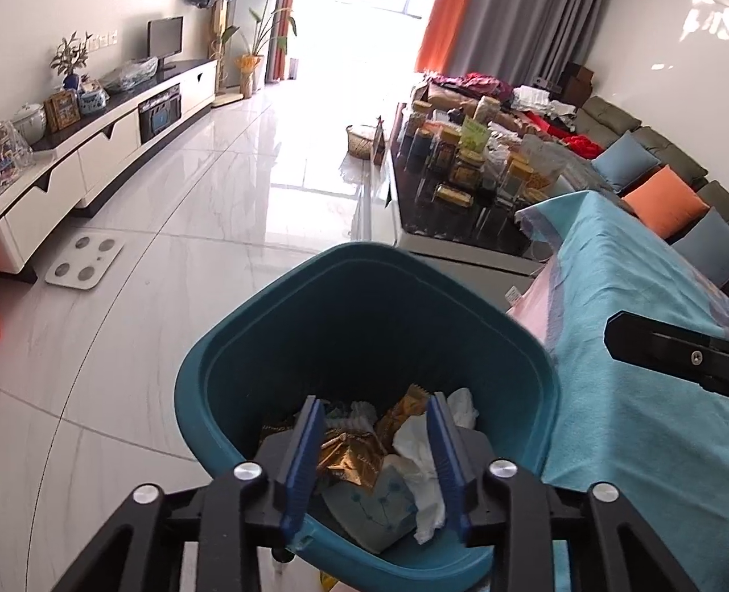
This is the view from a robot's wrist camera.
**How much distance separates the camera from the point at (433, 255)?**
82.2 cm

**closer to camera: the point at (361, 48) or the point at (393, 303)?**
the point at (393, 303)

**Depth order question: does the point at (517, 360) come after the point at (231, 505) going away from the camera?**
yes

**Which of the point at (619, 96) and the point at (277, 209) is at the front, depth-wise?**
the point at (277, 209)

**how far apart the point at (277, 209) and the point at (231, 505)**
151.9 cm

**Report the point-to-point distance between the point at (619, 96) and the point at (517, 360).**
345.2 cm

